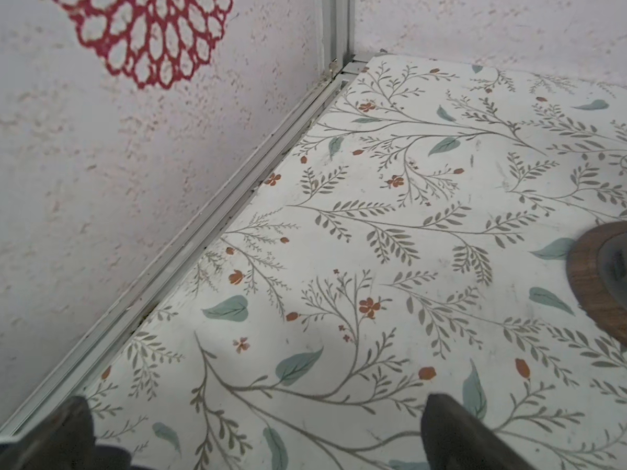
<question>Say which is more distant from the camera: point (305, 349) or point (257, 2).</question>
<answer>point (257, 2)</answer>
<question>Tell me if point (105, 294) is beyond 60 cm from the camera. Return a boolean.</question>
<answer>False</answer>
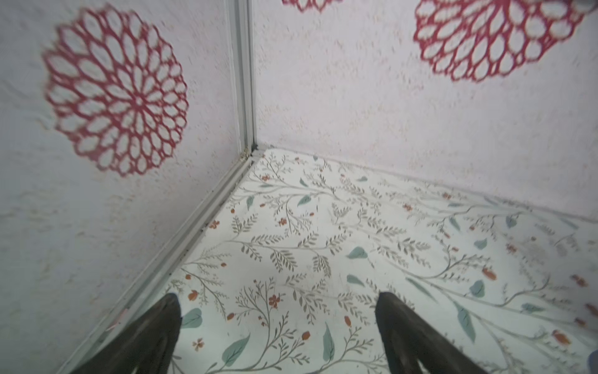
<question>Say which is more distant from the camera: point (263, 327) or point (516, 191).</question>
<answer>point (516, 191)</answer>
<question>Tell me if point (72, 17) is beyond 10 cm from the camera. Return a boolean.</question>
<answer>True</answer>
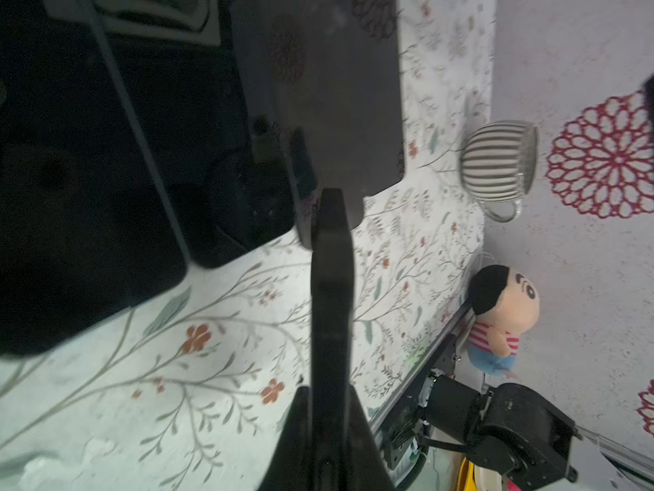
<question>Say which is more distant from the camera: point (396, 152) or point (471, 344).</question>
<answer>point (471, 344)</answer>
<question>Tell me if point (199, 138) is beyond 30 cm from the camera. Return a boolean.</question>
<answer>False</answer>
